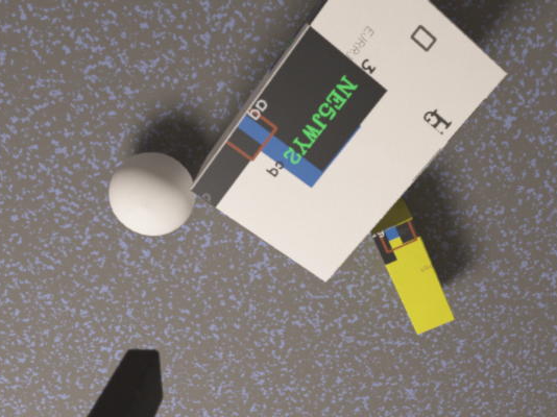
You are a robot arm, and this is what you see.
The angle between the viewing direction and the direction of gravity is 20 deg.
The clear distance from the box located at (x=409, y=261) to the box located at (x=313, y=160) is 1.3 cm.
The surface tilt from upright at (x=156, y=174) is 40 deg.
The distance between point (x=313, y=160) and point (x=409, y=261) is 11.0 cm.
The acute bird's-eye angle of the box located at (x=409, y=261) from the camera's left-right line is 64 deg.
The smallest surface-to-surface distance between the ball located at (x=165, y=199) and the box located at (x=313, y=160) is 1.0 cm.
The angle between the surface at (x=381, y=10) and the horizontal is 0 deg.
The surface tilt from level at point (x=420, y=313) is 0 deg.
